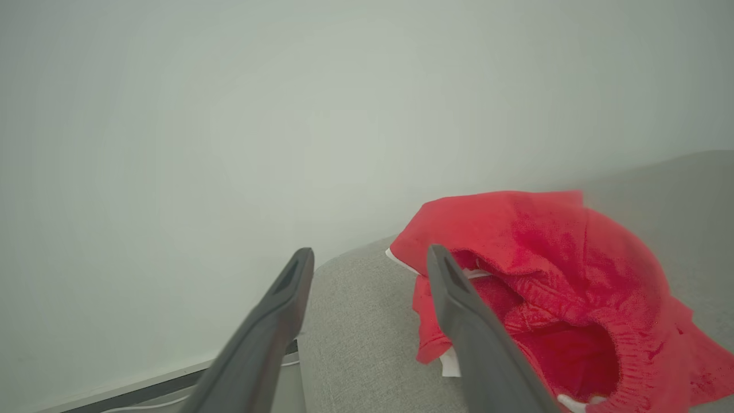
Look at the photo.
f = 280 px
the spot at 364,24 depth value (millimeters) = 391
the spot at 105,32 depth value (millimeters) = 334
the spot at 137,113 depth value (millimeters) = 357
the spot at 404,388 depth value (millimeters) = 234
